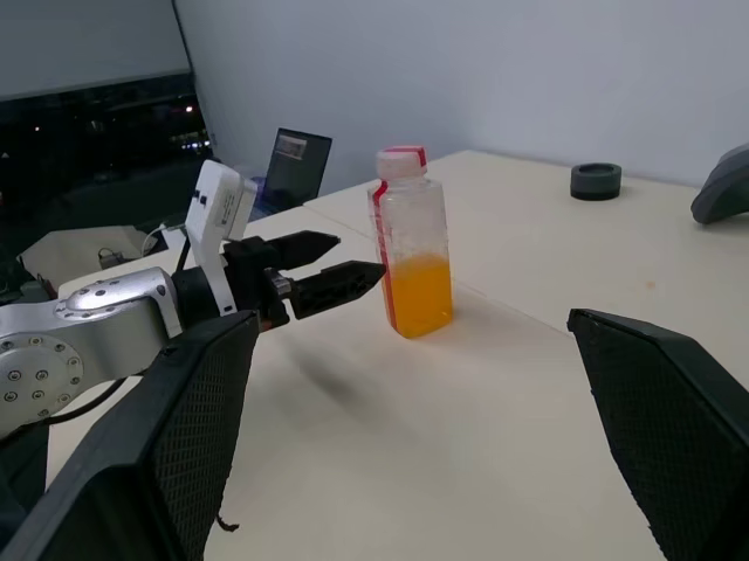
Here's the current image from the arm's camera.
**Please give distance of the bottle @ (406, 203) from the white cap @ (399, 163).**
32 mm

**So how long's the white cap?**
39 mm

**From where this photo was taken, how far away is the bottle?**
362 mm

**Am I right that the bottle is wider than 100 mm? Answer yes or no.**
no

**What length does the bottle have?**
161 mm

